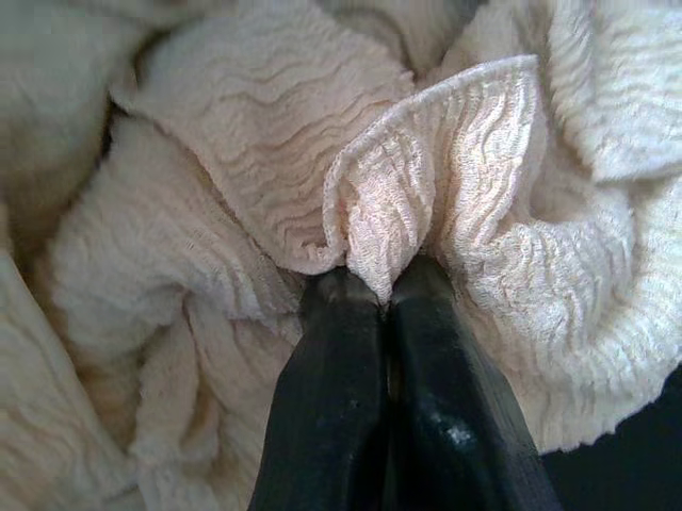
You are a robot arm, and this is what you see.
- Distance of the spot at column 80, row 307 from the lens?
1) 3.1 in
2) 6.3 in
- 1
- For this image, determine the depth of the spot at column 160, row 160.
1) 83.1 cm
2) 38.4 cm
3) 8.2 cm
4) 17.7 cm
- 3
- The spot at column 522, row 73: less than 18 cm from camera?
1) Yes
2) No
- 1
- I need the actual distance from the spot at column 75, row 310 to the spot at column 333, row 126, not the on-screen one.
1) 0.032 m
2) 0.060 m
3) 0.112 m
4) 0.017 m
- 2
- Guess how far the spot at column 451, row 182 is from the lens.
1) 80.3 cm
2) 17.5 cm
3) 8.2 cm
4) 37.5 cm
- 3
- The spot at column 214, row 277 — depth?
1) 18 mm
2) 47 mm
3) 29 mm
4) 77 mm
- 4
